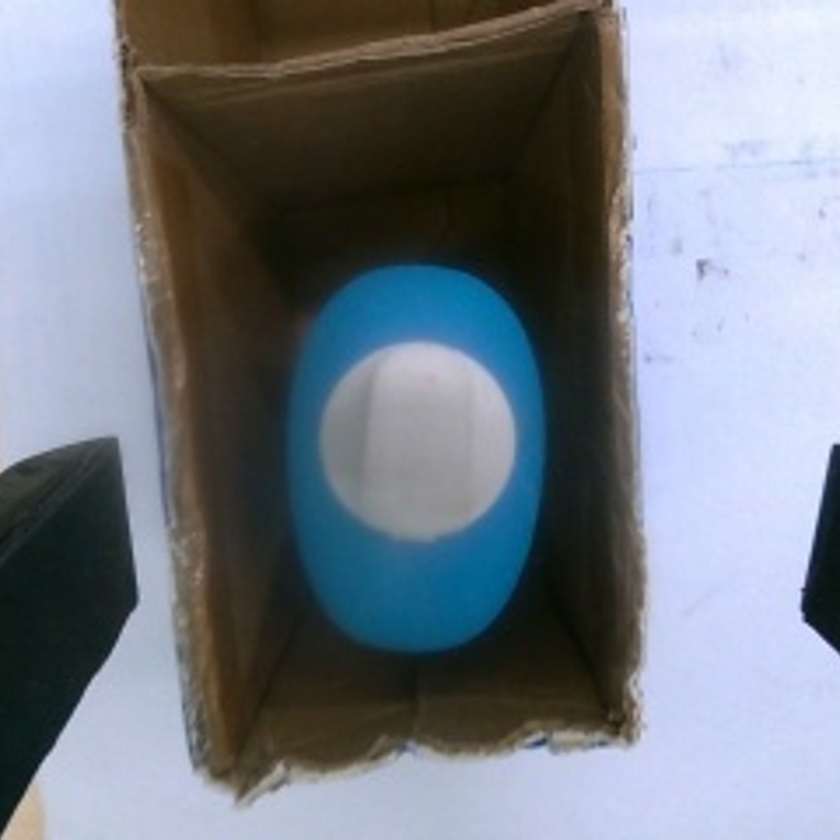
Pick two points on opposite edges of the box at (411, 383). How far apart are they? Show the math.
Real size ≈ 9.6 cm
Endpoints: (163, 400), (627, 369)
Size in the image = √((627 - 163)² + (400 - 369)²) = 465 px
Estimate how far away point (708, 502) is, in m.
0.32
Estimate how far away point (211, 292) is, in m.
0.19
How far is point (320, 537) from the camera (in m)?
0.14
